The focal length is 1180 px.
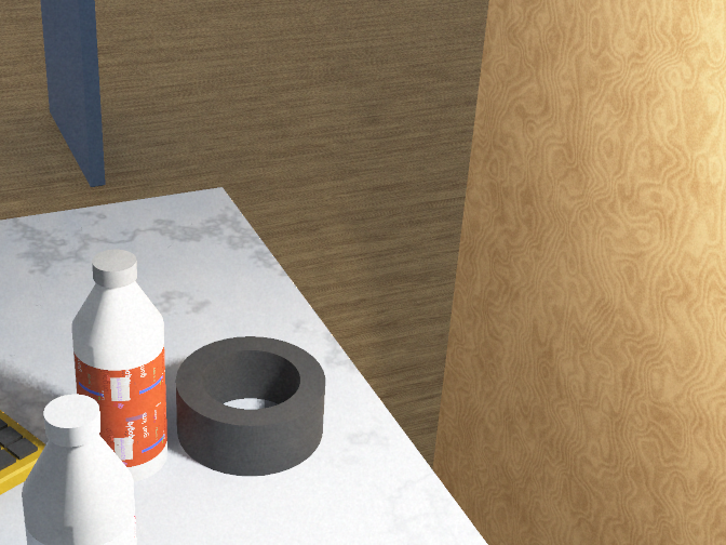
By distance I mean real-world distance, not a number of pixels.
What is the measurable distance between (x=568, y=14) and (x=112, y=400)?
62.9cm

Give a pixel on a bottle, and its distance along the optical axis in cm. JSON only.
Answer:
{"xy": [78, 482], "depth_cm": 64.2}

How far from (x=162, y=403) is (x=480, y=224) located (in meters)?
0.65

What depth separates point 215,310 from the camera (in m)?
1.06

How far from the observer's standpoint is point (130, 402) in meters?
0.82

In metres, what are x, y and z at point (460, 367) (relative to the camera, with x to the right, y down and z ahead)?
(0.127, 0.123, 1.531)

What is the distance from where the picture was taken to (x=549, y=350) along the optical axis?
1.32m

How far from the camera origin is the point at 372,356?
2.47 metres

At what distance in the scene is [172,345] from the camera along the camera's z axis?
1.01 metres

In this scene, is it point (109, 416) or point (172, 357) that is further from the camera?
point (172, 357)

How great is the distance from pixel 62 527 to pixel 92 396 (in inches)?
7.47

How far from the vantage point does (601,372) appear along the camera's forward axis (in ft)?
4.06

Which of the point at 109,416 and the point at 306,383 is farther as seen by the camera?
the point at 306,383

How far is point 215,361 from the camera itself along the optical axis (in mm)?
921

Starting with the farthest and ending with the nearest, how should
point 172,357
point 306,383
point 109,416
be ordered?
point 172,357
point 306,383
point 109,416

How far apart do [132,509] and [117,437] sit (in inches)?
6.73

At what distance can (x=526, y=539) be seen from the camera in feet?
4.75

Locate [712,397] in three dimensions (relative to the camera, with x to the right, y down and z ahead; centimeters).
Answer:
(31.8, 11.4, 107.8)
